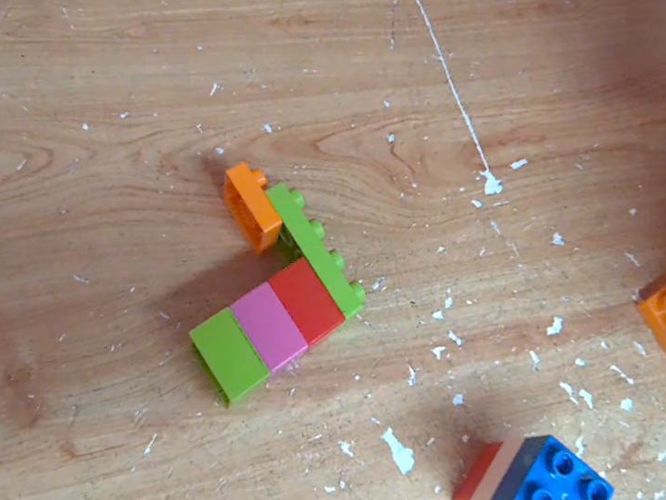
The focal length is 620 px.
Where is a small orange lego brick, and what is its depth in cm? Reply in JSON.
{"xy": [246, 185], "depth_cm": 27.0}
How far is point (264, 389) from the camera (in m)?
0.280
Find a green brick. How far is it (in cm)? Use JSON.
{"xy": [228, 354], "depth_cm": 24.9}
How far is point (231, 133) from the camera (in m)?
0.310
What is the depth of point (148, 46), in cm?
31.4
